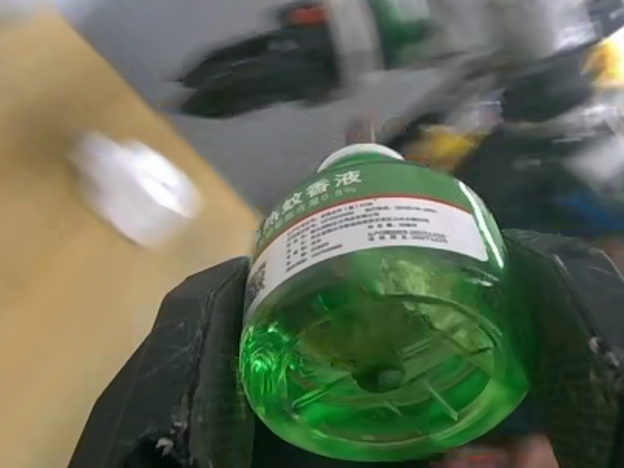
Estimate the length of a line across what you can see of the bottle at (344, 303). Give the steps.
Actual size ≈ 3.7 cm
Edge pixels: (244, 303), (515, 303)
Apparent size = 515 − 244 = 271 px
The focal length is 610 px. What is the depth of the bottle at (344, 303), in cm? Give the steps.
Distance from the camera = focal length × actual size / apparent size = 610 × 3.7 / 271 = 8.3 cm
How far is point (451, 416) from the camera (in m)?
0.095
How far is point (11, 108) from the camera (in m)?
0.423
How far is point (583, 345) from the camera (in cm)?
6.9
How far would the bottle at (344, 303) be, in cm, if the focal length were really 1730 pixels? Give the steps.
Distance from the camera = focal length × actual size / apparent size = 1730 × 3.7 / 271 = 23.6 cm
